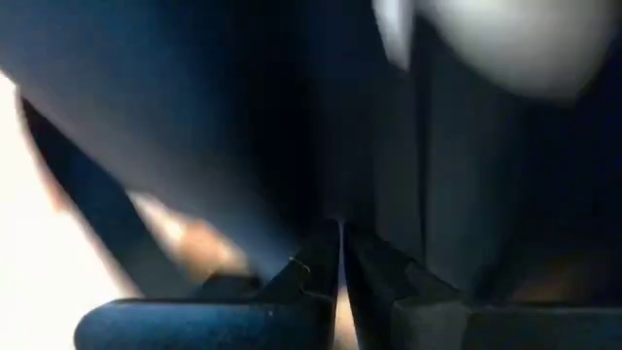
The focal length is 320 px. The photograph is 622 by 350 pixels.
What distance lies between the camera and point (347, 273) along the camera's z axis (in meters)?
0.09

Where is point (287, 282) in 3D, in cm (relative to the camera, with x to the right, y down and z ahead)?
(-0.5, 2.1, 6.2)

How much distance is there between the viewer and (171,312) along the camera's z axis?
33 millimetres

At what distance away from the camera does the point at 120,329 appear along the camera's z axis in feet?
0.11

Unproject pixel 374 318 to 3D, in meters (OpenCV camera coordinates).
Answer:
(0.014, 0.032, 0.071)

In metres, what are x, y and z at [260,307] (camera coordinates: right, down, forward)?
(-0.006, 0.014, 0.033)

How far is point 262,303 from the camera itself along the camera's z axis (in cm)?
3.4

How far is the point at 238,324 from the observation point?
0.111ft

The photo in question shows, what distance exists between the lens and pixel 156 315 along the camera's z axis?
33 mm

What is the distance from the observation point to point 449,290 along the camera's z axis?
6.1cm

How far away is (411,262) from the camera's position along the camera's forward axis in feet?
0.24

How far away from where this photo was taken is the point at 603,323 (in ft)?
0.12
